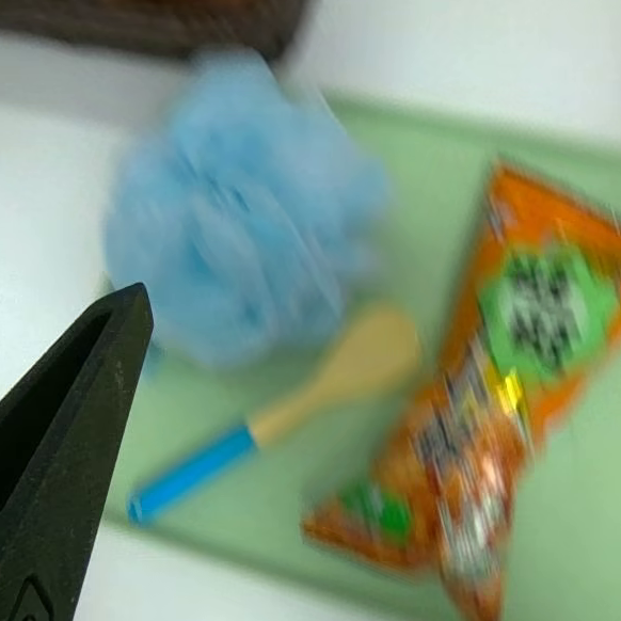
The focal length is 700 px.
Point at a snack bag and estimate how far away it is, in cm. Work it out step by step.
Location: (567, 279)
Edge pixels: (404, 571), (601, 212)
Size in pixels = √((601 - 404)² + (571 - 212)²) = 409 px
Real size ≈ 20.4 cm
Distance from the camera = focal length × real size / size in pixels = 700 × 20.4 / 409 = 34.9 cm
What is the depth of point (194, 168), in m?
0.30
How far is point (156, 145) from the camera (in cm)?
31.5
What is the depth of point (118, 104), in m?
0.44
